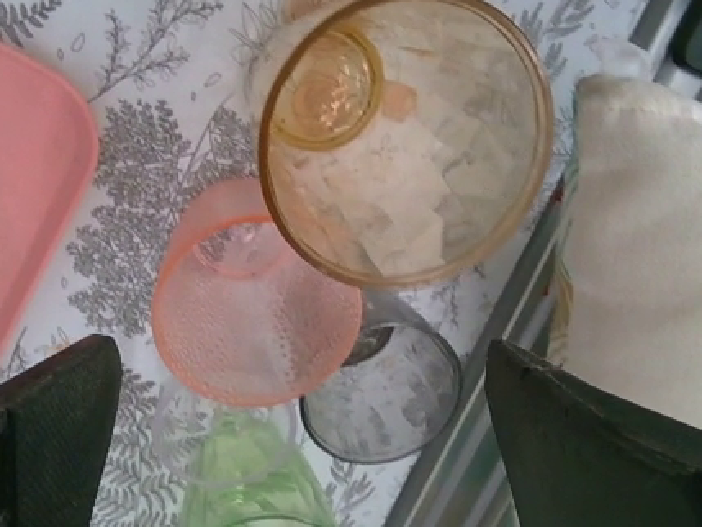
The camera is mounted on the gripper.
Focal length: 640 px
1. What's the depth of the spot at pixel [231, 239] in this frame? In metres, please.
0.312 m.
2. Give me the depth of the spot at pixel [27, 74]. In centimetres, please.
26.3 cm.
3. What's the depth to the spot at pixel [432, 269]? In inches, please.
7.6 in.
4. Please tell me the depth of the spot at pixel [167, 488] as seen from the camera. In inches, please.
14.5 in.
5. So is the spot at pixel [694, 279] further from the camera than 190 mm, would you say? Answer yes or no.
Yes.
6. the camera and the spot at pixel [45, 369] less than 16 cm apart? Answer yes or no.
Yes.
